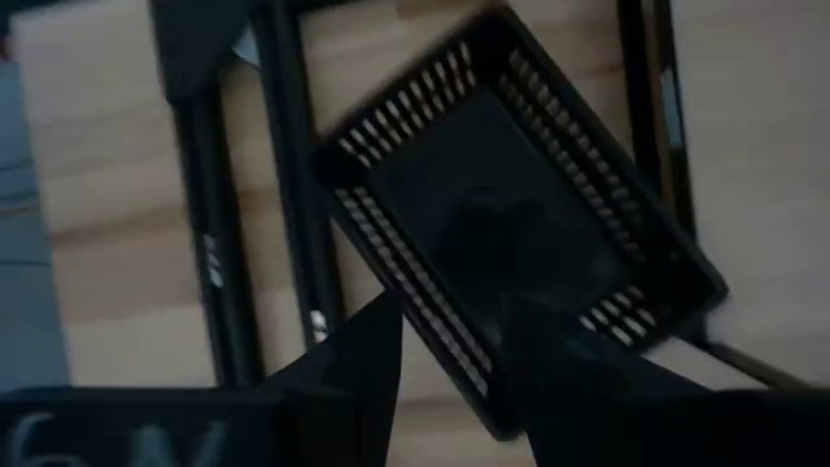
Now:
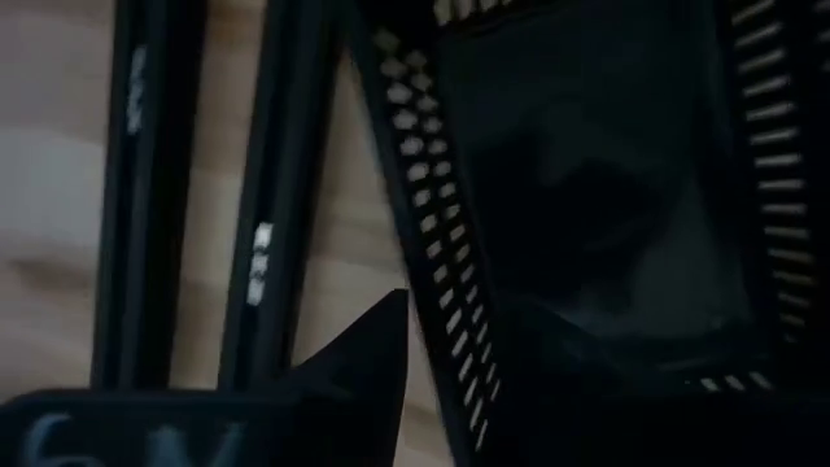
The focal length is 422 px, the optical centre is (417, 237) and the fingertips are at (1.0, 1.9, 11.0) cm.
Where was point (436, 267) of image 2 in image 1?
[422, 309]
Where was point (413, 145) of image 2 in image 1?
[377, 238]
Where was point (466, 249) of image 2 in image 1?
[440, 295]
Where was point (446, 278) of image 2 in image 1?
[432, 314]
